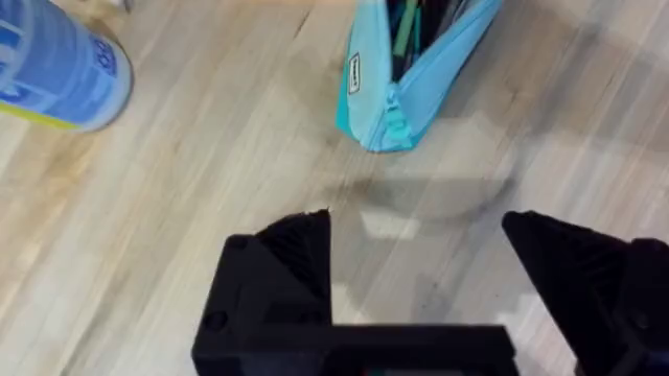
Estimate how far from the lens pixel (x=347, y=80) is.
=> 328 millimetres
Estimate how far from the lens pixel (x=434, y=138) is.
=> 345 millimetres
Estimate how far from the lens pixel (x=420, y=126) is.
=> 311 millimetres
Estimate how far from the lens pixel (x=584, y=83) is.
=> 327 millimetres
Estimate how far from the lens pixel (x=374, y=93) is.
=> 285 millimetres
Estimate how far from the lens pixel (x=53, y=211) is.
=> 406 millimetres
